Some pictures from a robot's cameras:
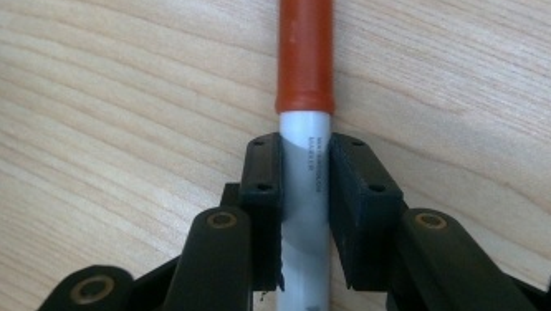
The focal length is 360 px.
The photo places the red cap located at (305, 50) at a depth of nine centimetres.
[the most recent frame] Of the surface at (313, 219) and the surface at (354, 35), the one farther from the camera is the surface at (354, 35).
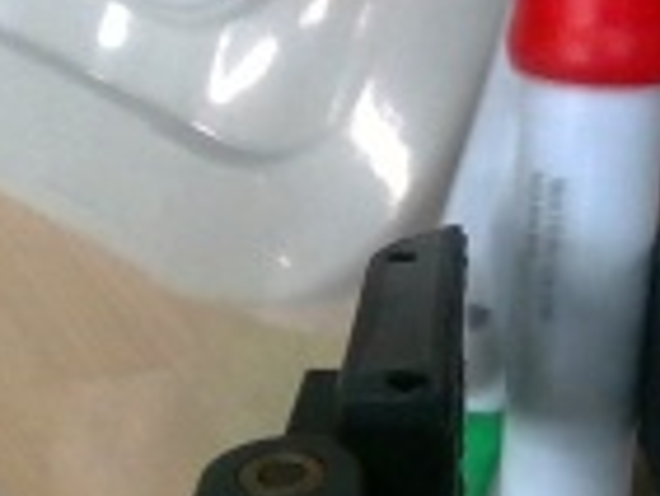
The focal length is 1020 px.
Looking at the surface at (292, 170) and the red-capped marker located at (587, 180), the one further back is the surface at (292, 170).
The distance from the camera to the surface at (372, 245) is fifteen centimetres.
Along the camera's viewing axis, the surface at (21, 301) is eighteen centimetres out.
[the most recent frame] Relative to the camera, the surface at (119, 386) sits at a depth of eighteen centimetres.
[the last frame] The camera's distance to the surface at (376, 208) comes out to fifteen centimetres.
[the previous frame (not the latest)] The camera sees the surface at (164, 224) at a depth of twelve centimetres.
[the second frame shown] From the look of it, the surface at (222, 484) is seven centimetres from the camera.
